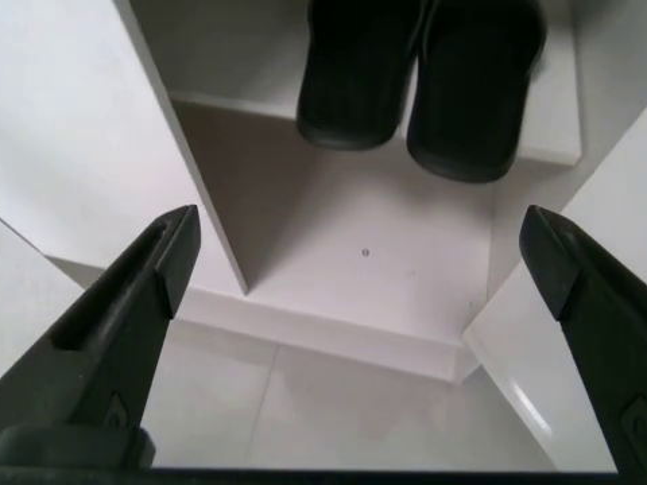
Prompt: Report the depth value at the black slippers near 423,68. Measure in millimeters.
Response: about 347 mm

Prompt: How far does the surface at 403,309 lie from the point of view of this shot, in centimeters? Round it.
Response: about 51 cm

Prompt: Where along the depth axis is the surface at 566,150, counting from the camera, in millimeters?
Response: about 309 mm

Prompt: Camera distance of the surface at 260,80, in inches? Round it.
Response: about 14 in

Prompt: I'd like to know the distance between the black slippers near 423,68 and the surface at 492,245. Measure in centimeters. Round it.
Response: about 25 cm

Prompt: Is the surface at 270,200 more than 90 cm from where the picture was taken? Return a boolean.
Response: false

